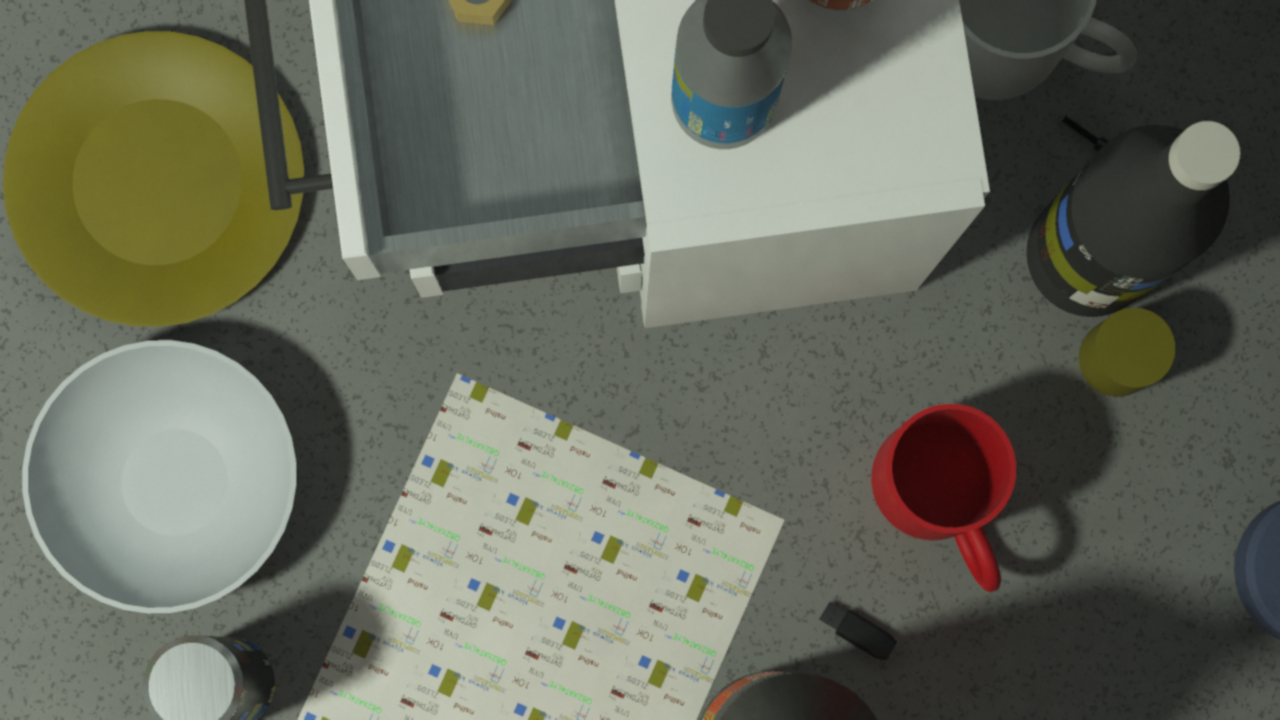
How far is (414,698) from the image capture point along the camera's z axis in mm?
1466

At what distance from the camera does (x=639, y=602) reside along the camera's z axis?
1.474 metres

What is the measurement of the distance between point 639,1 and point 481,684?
44.2cm

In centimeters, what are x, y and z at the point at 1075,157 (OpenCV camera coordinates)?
(25.9, -12.0, 150.7)

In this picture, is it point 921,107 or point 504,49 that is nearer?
point 921,107

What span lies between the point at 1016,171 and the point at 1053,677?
0.299 m

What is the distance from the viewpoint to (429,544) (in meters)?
1.476

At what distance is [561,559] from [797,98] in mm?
370

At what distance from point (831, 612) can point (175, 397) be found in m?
0.401

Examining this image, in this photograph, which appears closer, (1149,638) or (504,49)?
(504,49)

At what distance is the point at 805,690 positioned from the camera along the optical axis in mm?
1223

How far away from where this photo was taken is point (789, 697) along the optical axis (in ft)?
3.994

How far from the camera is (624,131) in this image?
1309 millimetres

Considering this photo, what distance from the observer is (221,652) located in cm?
133.6

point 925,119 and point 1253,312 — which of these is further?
point 1253,312

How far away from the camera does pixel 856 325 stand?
1.494 meters

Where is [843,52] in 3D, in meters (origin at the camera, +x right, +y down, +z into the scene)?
(0.098, -0.149, 1.227)
